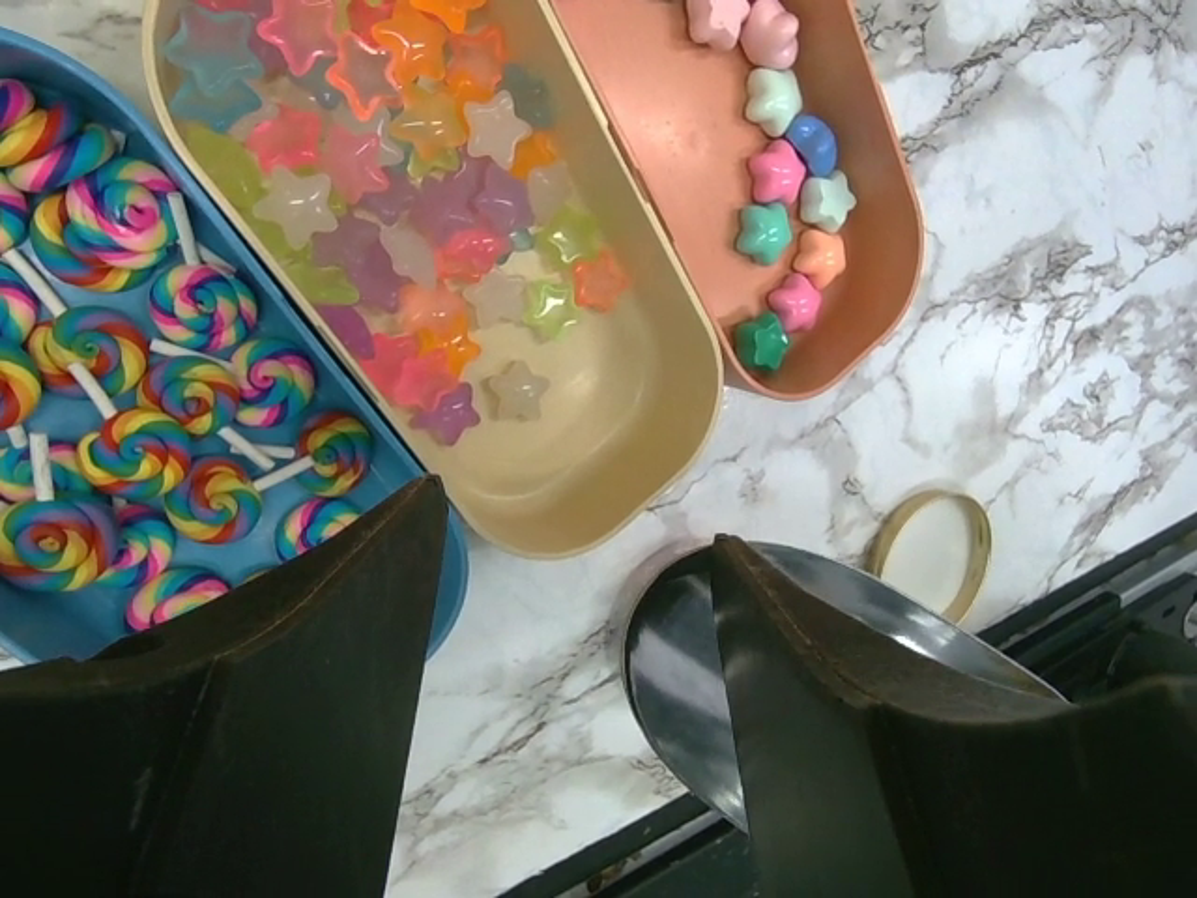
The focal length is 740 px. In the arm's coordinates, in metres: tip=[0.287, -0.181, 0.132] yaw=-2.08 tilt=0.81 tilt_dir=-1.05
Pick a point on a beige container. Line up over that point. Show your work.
Beige container: at (547, 487)
Spot straight below the gripper: (428, 456)
Offset right in the image ≈ 0.041 m
Offset up in the image ≈ -0.015 m
Image right, in the arm's axes = (cos(yaw), sin(yaw)) = (cos(-2.08), sin(-2.08)) = (-0.487, -0.873)
Image up, in the arm's axes = (-sin(yaw), cos(yaw)) = (0.873, -0.487)
Move = offset right × image right + offset up × image up = 0.041 × (-0.487, -0.873) + (-0.015) × (0.873, -0.487) = (-0.033, -0.028) m
Target = tip + move = (0.287, -0.181) + (-0.033, -0.028) = (0.254, -0.209) m
Distance to move = √((-0.033)² + (-0.028)²) = 0.043 m
Lined up before moving (within 0.02 m)? 0.043 ≥ 0.02, so no
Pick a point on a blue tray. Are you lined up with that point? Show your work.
Blue tray: at (43, 625)
Spot straight below the gripper: (428, 456)
Offset right in the image ≈ -0.107 m
Offset up in the image ≈ -0.031 m
Image right, in the arm's axes = (cos(yaw), sin(yaw)) = (cos(-2.08), sin(-2.08)) = (-0.487, -0.873)
Image up, in the arm's axes = (-sin(yaw), cos(yaw)) = (0.873, -0.487)
Move = offset right × image right + offset up × image up = -0.107 × (-0.487, -0.873) + (-0.031) × (0.873, -0.487) = (0.025, 0.109) m
Target = tip + move = (0.287, -0.181) + (0.025, 0.109) = (0.312, -0.072) m
Distance to move = √(0.025² + 0.109²) = 0.112 m
Lined up (within 0.02 m)? 0.112 ≥ 0.02, so no
